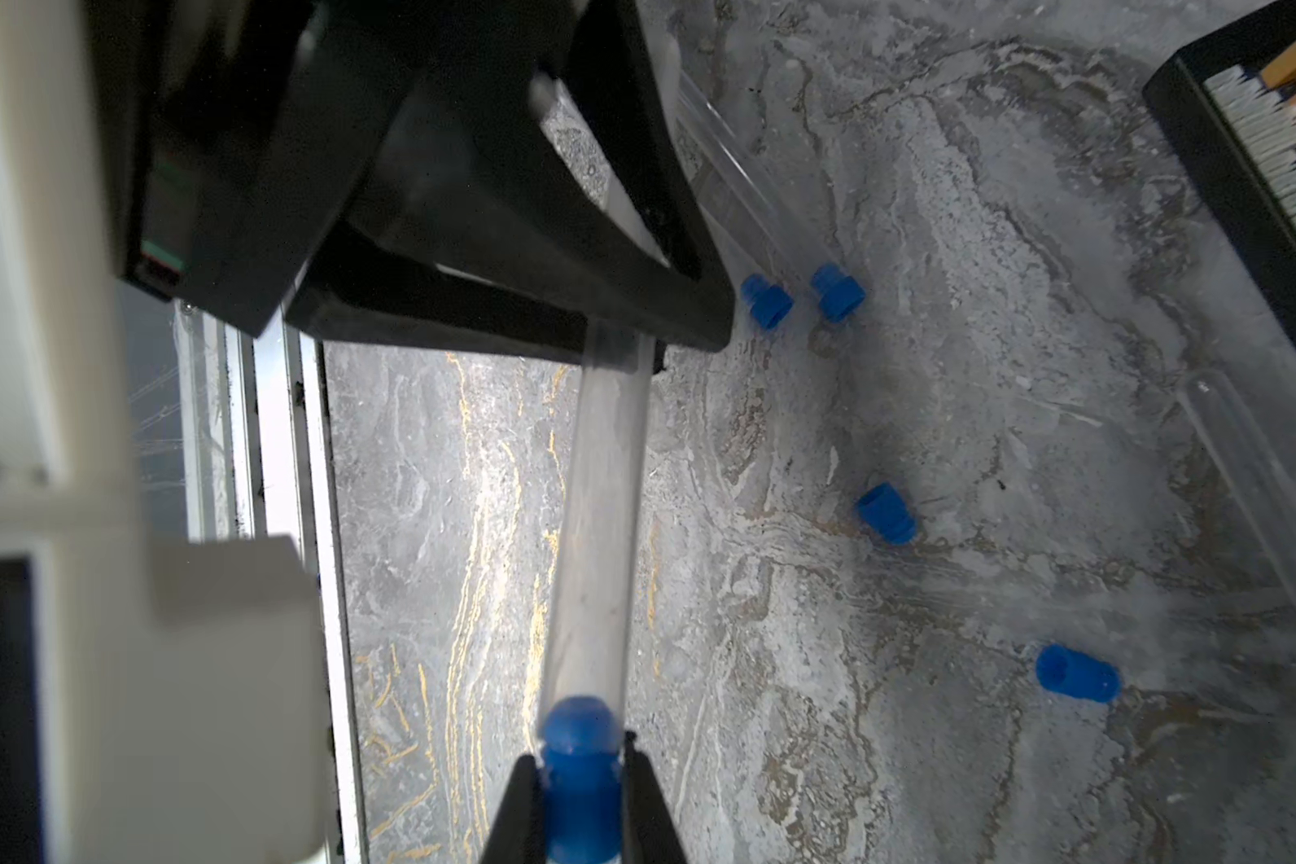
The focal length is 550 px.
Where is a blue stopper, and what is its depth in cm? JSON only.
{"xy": [583, 803], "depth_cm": 8.4}
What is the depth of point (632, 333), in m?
0.125
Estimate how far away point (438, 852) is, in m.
0.254
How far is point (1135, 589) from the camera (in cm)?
20.6
